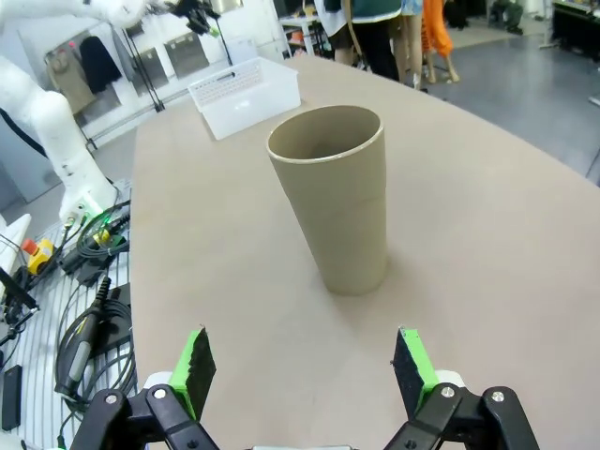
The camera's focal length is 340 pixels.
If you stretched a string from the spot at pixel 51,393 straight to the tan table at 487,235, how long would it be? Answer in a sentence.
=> The direct distance between the spot at pixel 51,393 and the tan table at 487,235 works out to 0.741 m.
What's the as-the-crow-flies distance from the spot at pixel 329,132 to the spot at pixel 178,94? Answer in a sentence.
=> The segment joining the spot at pixel 329,132 and the spot at pixel 178,94 has a length of 3.984 m.
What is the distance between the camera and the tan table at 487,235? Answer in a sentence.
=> Seen from the camera, the tan table at 487,235 lies at a depth of 0.326 m.
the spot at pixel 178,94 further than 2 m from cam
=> Yes
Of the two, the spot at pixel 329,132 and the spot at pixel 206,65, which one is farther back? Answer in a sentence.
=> When the spot at pixel 329,132 and the spot at pixel 206,65 are compared by camera distance, the farther is the spot at pixel 206,65.
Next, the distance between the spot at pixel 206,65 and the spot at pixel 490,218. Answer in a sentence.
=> In the real scene, the spot at pixel 206,65 and the spot at pixel 490,218 are separated by 3.998 m, point to point.
